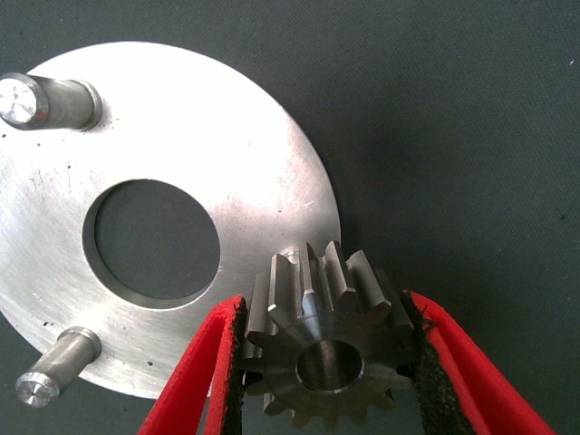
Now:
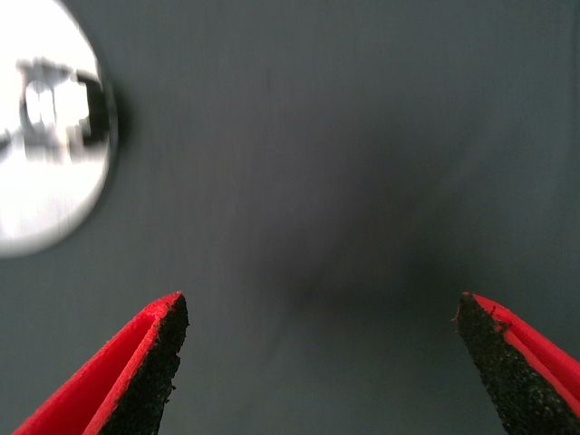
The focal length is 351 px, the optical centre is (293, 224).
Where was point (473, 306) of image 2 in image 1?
on the gripper
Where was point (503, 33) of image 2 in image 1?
out of view
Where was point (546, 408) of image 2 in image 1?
on the gripper
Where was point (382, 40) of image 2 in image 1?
out of view
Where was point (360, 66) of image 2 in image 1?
out of view
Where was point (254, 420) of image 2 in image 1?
out of view
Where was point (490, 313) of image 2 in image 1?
on the gripper
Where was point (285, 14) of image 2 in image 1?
out of view
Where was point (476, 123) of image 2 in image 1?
out of view
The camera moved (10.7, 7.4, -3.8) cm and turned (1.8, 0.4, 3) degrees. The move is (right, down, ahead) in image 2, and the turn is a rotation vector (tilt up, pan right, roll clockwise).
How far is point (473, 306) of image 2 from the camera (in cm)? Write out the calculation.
Match in image 1: it moves with the camera, so can't triangulate
Estimated depth: about 9.1 cm
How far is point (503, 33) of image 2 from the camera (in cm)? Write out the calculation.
Match in image 1: out of view, so can't triangulate
Estimated depth: about 16.2 cm
